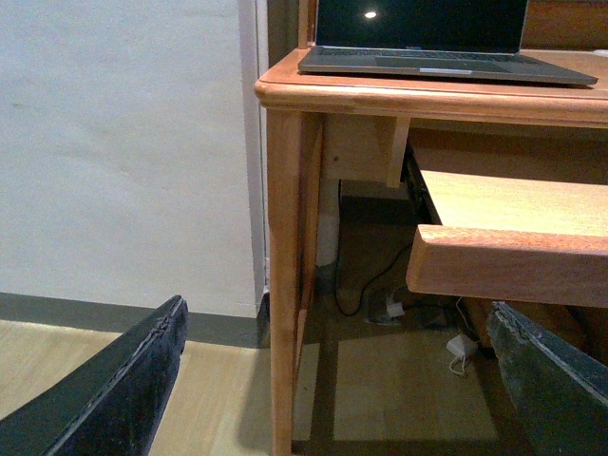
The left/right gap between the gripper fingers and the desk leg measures 1.8 cm to the left.
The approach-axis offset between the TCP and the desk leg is 32.5 cm.
